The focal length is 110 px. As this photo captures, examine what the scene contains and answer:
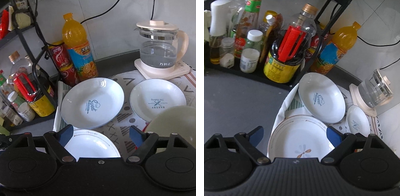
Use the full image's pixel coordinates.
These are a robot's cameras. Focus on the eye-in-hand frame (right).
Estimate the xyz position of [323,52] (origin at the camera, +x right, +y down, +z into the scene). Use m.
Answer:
(0.086, -0.182, 0.424)

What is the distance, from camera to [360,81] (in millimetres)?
630

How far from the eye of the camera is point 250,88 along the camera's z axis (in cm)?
31.9

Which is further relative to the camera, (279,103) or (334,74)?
(334,74)

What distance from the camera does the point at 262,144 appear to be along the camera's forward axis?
258mm

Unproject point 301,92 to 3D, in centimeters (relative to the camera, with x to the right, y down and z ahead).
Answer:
(-0.3, -1.9, 38.0)

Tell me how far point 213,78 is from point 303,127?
32.1cm

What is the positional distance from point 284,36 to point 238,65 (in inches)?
7.44

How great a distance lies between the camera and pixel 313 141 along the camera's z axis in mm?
317

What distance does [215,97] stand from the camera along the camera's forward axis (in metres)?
0.25

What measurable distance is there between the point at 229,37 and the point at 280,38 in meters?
0.16

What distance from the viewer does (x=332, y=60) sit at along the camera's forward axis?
417 millimetres

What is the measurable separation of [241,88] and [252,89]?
3.3cm

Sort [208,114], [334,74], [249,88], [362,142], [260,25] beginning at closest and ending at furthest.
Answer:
[362,142] → [208,114] → [260,25] → [249,88] → [334,74]

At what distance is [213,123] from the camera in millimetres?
216

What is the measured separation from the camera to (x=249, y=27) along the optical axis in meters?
0.24

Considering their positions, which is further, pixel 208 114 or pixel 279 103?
pixel 279 103
